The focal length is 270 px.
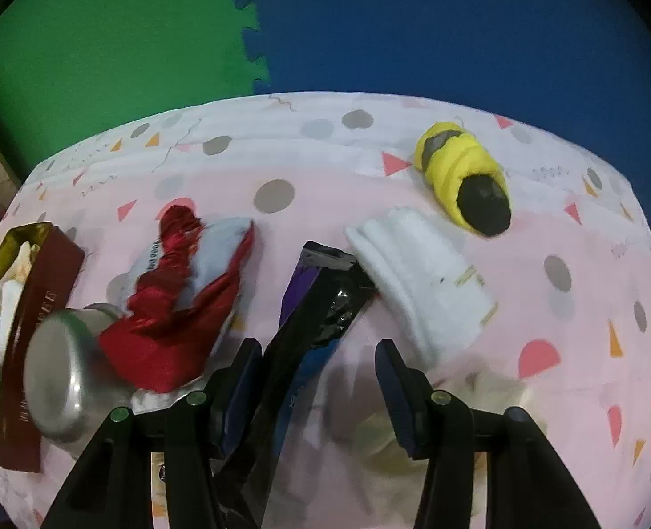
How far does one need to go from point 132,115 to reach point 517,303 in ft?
1.711

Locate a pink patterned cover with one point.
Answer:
(565,373)

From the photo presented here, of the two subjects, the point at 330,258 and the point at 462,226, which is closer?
the point at 330,258

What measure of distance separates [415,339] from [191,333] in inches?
4.01

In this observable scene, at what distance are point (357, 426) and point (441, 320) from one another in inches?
2.37

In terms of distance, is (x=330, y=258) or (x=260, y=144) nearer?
(x=330, y=258)

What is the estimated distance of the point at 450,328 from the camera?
11.2 cm

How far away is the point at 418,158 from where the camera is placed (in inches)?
7.53

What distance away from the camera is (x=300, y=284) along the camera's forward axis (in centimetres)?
13.5

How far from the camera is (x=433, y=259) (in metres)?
0.129

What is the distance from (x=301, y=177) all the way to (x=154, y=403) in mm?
181

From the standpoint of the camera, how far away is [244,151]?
226mm

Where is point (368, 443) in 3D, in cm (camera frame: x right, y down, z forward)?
(1.9, 7.7, 10.0)

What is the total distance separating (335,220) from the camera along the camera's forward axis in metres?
0.180

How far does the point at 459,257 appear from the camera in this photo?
0.433ft

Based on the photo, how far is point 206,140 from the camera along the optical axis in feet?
0.794

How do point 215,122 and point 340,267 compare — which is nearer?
point 340,267

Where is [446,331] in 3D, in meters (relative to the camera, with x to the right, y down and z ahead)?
(0.054, 0.029, 0.111)

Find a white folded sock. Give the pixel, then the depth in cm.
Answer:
(423, 271), 12.1 cm
